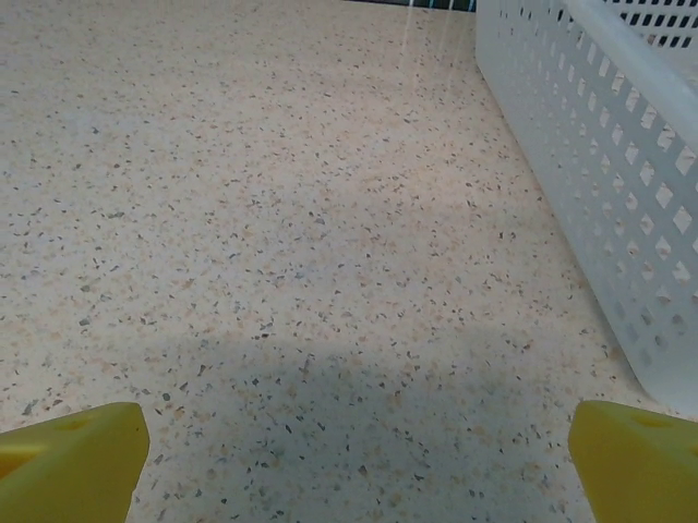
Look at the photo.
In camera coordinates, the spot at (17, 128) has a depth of 9.7 inches.
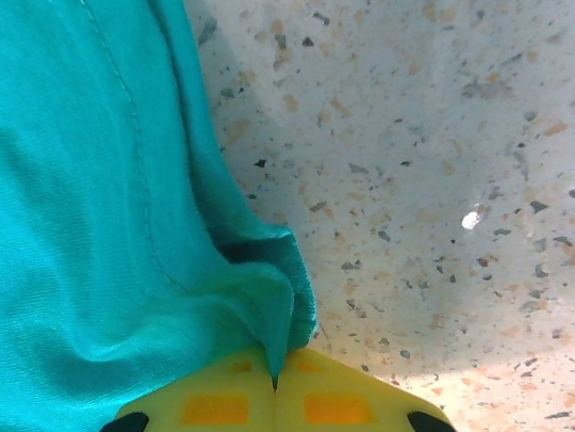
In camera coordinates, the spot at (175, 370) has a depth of 3.6 inches.
